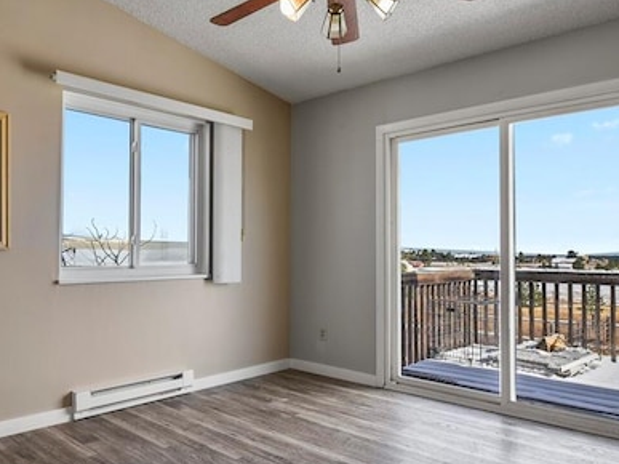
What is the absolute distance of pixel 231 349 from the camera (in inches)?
184

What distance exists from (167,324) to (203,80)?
6.69ft

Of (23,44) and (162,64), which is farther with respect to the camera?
(162,64)

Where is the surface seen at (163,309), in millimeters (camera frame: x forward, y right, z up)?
(4125, -1151, -612)

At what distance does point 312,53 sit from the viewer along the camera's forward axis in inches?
168

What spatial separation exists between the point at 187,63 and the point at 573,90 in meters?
2.81

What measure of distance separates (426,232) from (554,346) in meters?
1.23

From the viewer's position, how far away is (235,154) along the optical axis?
15.2 ft

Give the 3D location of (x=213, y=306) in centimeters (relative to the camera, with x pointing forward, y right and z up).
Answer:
(452, -83, -64)

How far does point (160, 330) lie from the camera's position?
4090 mm

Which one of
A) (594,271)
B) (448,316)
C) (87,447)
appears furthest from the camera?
(448,316)

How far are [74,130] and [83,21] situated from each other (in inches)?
29.8

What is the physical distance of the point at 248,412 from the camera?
12.4 ft

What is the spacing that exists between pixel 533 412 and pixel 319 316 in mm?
1932

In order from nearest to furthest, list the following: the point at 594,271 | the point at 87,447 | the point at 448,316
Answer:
the point at 87,447 → the point at 594,271 → the point at 448,316

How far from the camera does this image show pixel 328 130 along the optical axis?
501 centimetres

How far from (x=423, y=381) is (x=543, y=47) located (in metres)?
2.60

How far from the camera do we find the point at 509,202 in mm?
3977

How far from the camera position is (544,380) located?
3.94 metres

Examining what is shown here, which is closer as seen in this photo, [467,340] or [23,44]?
[23,44]

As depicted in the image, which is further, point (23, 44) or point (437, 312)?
point (437, 312)

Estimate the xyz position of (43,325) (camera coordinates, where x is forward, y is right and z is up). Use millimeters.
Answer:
(3368, -1751, -617)

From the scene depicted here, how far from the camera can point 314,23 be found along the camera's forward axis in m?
3.83
